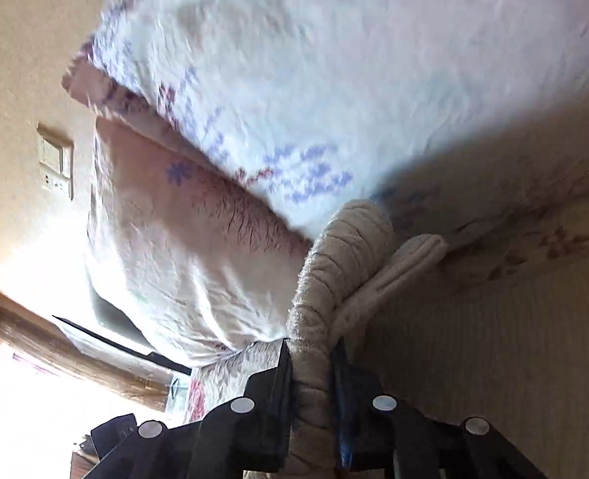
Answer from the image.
point [112, 310] depth value: 0.793 m
d(point [407, 108], point [309, 386]): 0.132 m
depth at point [306, 384]: 0.089 m
true distance point [306, 384] to point [381, 447]: 0.037 m
dist point [131, 396] to point [398, 104]: 3.591 m
farther from lens, point [381, 447] or point [131, 396]: point [131, 396]
depth reading for point [309, 386]: 0.089 m
